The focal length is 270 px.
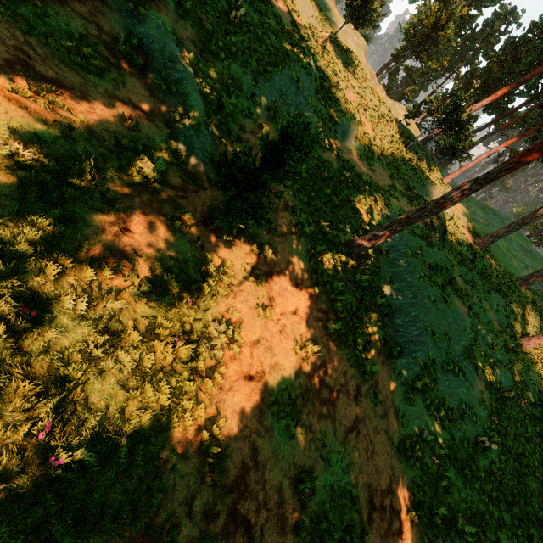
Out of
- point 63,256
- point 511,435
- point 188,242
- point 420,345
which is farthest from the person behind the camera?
point 511,435

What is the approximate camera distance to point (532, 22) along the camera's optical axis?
41.0m

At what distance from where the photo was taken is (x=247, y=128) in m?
11.1

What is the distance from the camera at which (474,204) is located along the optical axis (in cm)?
4281

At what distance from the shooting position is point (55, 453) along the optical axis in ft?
11.1

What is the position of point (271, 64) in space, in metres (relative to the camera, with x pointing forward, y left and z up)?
(12.81, -0.02, 9.79)

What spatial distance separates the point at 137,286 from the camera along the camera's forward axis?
17.1 ft

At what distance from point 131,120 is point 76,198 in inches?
110

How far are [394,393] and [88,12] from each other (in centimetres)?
1527

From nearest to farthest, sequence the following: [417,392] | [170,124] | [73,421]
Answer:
[73,421]
[170,124]
[417,392]

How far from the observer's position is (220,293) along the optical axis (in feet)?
21.6

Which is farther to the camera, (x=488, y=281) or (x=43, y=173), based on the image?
(x=488, y=281)

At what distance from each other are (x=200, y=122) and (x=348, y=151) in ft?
42.7

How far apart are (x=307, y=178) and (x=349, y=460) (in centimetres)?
1098

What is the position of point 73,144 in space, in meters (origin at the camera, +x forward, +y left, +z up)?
(5.20, 3.79, 2.43)

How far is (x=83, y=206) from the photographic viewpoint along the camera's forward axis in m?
4.96

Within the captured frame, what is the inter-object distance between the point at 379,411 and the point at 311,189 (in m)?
9.24

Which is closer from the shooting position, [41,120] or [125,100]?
[41,120]

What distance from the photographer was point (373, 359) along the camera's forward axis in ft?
35.2

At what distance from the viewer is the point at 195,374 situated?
17.5ft

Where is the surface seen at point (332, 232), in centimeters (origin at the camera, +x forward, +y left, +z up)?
(1188, -266, 173)

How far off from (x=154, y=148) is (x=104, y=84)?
64.2 inches

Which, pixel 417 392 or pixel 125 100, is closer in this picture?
pixel 125 100
